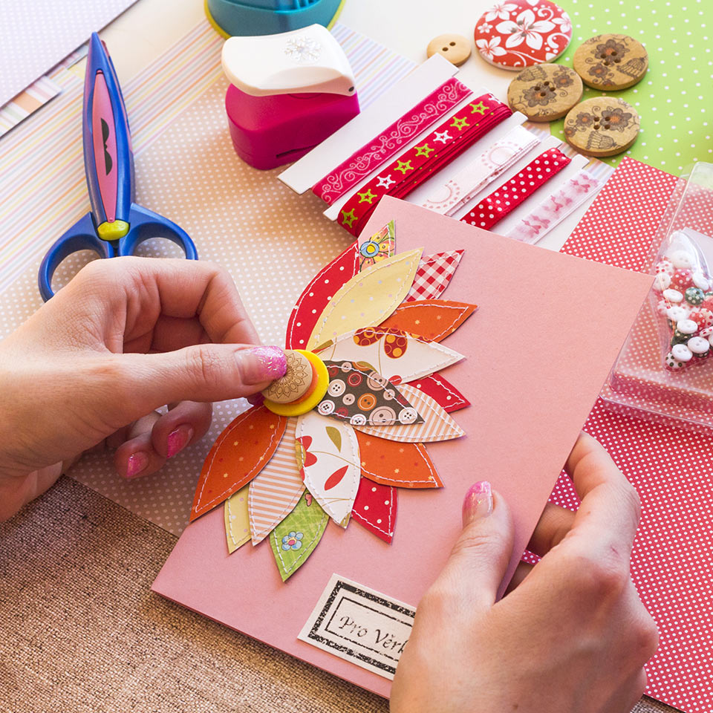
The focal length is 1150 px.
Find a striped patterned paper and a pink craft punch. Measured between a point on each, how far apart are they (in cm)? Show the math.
Striped patterned paper: at (275, 488), depth ≈ 42.8 cm
Pink craft punch: at (286, 93), depth ≈ 48.6 cm
Gap across the image ≈ 16.0 cm
Depth gap = 48.6 - 42.8 = 5.8 cm
Straight-line distance = √(gap across the image² + depth gap²) = √(16.0² + 5.8²) = 17.0 cm
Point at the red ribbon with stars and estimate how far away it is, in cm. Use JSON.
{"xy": [423, 159], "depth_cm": 49.5}
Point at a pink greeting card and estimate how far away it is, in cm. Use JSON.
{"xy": [487, 436], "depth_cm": 42.7}
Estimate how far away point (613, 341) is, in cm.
43.1
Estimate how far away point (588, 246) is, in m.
0.48
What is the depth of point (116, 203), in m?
0.48
